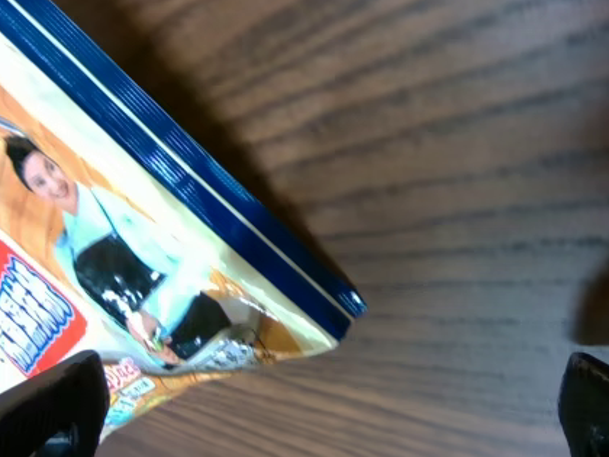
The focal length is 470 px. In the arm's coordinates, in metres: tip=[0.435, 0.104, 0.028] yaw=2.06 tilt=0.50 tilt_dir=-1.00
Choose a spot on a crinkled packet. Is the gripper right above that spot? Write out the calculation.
Crinkled packet: at (110, 251)
Going straight down, the gripper lands at: (394, 287)
Error right in the picture ≈ -0.073 m
Error up in the picture ≈ 0.004 m
Picture right, in the arm's axes = (cos(yaw), sin(yaw)) = (cos(2.06), sin(2.06)) = (-0.470, 0.883)
Picture up, in the arm's axes = (-sin(yaw), cos(yaw)) = (-0.883, -0.470)
Move = error right × picture right + error up × picture up = -0.073 × (-0.470, 0.883) + 0.004 × (-0.883, -0.470) = (0.031, -0.066) m
Target = tip + move = (0.435, 0.104) + (0.031, -0.066) = (0.466, 0.038) m
Distance to move = √(0.031² + (-0.066)²) = 0.073 m
Lined up (within 0.02 m)? 0.073 ≥ 0.02, so no
